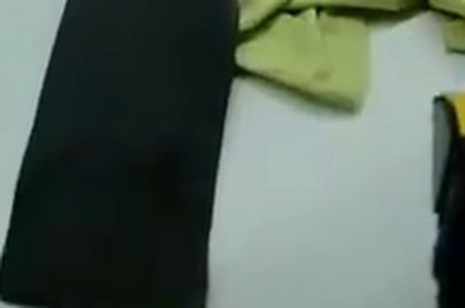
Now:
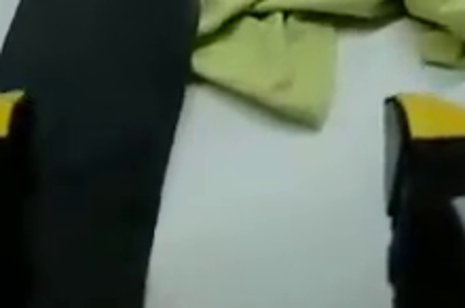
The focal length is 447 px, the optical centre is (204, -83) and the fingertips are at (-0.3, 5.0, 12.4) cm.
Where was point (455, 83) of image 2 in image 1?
out of view
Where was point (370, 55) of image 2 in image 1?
[400, 45]
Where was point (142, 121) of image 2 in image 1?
[190, 114]
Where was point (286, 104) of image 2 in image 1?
[326, 91]
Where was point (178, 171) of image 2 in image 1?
[230, 160]
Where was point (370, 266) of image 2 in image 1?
[418, 262]
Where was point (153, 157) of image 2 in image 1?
[204, 147]
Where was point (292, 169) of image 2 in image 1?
[335, 154]
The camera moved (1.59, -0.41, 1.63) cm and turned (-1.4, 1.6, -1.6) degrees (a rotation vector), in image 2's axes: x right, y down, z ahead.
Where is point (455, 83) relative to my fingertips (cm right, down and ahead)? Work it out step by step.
In image 1: out of view, so can't triangulate
Estimated depth ≈ 24.5 cm
Right of the camera ≈ 16.5 cm
Down from the camera ≈ 10.9 cm
From the fingertips = (right, down, depth) - fingertips = (16.5, 10.9, 24.5) - (-0.3, 5.0, 12.4) = (16.8, 5.9, 12.1) cm
Between the fingers? no
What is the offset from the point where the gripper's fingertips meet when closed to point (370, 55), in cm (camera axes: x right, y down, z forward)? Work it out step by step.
In image 1: (400, 45)
Lens distortion: too large to triangulate
Estimated depth ≈ 26.7 cm
Right of the camera ≈ 10.9 cm
Down from the camera ≈ 9.0 cm
From the fingertips = (right, down, depth) - fingertips = (10.9, 9.0, 26.7) - (-0.3, 5.0, 12.4) = (11.2, 4.0, 14.3) cm
Between the fingers? no
